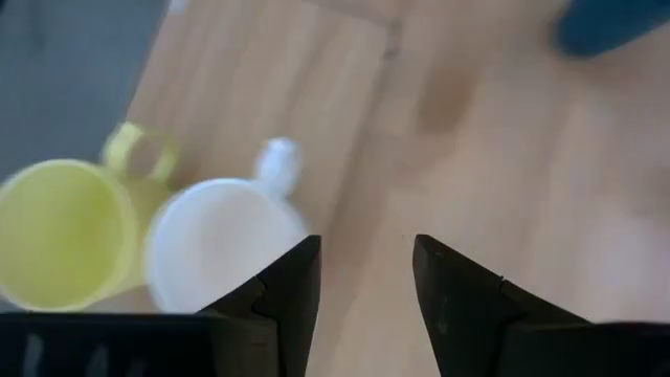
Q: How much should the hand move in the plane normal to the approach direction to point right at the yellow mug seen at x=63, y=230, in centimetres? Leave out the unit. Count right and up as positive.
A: [-17.9, -3.7]
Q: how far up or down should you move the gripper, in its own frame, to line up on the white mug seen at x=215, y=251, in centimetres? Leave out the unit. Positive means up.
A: -4.0
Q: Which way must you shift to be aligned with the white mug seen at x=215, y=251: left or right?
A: left
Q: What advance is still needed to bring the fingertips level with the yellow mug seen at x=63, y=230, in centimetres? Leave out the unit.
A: 8.9
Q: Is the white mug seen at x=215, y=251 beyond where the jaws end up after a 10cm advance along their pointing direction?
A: no
